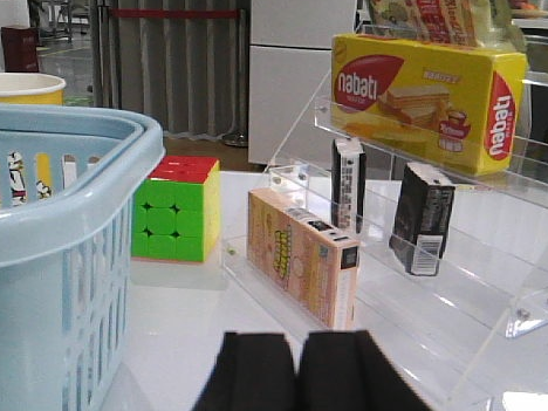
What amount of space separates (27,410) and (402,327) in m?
0.322

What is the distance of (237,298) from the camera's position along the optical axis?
1.789 ft

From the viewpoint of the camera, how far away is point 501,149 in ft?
1.439

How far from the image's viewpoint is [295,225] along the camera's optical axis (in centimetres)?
49.9

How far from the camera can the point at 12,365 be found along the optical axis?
267 millimetres

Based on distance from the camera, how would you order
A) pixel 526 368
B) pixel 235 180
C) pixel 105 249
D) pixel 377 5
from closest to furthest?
1. pixel 105 249
2. pixel 526 368
3. pixel 377 5
4. pixel 235 180

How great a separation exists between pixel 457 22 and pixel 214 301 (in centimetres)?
32.0

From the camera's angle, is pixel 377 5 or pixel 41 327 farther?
pixel 377 5

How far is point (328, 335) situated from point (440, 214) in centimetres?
31.9

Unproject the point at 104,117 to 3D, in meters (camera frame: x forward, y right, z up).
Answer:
(0.412, -0.119, 0.062)

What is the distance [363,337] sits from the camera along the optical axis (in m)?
0.111

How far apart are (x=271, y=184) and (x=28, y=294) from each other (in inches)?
14.07

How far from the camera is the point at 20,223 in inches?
8.98

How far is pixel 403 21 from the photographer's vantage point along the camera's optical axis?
52.8 centimetres

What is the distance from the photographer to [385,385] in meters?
0.092

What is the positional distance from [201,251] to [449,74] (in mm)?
300

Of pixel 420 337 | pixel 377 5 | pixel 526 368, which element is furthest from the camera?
pixel 377 5

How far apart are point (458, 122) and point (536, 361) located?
0.205 meters

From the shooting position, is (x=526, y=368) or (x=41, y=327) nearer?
(x=41, y=327)

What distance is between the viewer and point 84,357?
1.080 ft

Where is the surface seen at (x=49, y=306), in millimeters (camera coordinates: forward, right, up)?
(266, -102, -46)

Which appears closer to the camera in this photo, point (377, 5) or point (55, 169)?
point (55, 169)

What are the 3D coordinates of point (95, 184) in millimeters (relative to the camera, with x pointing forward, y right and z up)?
(268, -82, 10)
